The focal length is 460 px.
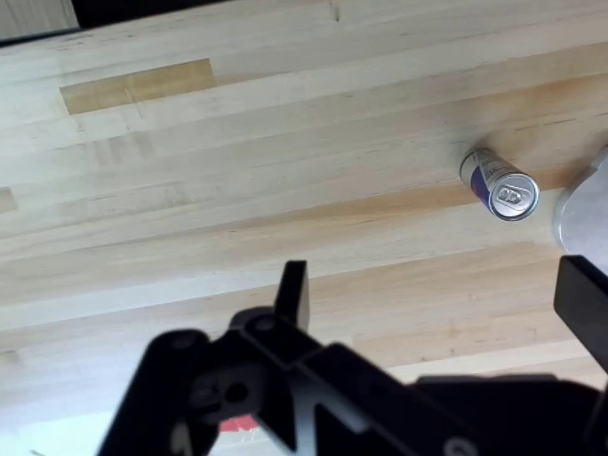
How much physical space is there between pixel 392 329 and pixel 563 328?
0.830ft

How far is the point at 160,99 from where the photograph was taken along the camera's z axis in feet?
1.94

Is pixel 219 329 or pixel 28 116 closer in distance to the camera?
pixel 28 116

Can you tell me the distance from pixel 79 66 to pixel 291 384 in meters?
0.60

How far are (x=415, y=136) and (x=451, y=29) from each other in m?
0.13

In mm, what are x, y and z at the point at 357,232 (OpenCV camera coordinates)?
(74, 7, 633)

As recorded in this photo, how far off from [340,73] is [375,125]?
77 mm

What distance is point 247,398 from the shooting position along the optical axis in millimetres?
120

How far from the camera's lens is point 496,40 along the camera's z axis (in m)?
0.53

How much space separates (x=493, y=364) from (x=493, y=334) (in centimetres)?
5.4

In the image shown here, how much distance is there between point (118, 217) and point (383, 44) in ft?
1.36

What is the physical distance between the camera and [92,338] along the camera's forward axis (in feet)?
2.39

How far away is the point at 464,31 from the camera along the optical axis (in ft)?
1.74

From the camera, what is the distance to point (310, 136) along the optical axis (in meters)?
0.59

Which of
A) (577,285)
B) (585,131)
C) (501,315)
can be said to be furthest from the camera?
(501,315)

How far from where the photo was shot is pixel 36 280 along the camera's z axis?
27.55 inches

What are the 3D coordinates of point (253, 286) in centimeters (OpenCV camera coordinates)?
(-7.1, 8.4, 67.6)

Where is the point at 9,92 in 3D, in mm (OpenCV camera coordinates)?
(-360, -167, 605)

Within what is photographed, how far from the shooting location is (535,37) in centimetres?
52.6

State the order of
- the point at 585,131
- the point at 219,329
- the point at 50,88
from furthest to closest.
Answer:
the point at 219,329, the point at 50,88, the point at 585,131

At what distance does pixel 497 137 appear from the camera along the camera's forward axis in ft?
1.87

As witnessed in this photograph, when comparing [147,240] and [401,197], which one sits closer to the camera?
[401,197]
